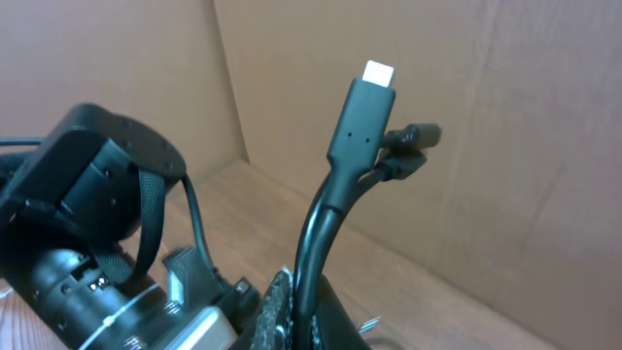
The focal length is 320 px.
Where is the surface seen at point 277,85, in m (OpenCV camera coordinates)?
(-0.077, -0.222, 0.792)

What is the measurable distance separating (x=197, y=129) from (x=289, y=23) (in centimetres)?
50.6

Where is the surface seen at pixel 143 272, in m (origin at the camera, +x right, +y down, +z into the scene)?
(-0.103, 0.062, 0.196)

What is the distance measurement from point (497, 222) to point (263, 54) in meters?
0.618

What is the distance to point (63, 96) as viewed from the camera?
73.3cm

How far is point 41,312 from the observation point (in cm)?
18.0

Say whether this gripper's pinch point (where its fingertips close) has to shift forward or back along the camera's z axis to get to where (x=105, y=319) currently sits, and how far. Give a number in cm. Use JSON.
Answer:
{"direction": "forward", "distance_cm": 8.2}

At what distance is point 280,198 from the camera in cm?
96.2

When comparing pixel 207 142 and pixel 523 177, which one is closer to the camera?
pixel 523 177

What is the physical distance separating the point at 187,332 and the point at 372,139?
0.122 metres

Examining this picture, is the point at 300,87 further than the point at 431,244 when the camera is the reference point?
Yes

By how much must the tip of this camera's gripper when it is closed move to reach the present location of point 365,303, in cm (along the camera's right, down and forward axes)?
(12.2, 24.1, 56.9)

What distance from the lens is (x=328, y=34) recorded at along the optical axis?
23.60 inches

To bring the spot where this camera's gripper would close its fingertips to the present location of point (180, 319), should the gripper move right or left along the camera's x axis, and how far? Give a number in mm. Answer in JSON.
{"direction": "left", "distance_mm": 64}

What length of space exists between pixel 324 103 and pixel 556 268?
51.2 centimetres

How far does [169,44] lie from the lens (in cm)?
85.3

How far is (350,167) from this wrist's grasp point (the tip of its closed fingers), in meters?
0.039

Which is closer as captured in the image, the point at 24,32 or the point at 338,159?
the point at 338,159

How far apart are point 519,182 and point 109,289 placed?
52.4cm

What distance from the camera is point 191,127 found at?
0.995 meters

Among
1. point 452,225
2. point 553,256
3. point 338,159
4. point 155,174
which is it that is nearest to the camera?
point 338,159

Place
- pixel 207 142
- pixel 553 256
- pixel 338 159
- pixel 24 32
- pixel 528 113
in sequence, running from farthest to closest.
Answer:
pixel 207 142, pixel 24 32, pixel 553 256, pixel 528 113, pixel 338 159

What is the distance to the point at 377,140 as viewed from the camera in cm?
10.2

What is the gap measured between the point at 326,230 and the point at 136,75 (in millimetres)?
910

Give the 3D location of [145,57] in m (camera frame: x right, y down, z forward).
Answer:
(-0.429, -0.304, 0.824)

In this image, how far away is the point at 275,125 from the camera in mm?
885

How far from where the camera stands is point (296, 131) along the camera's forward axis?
0.825 m
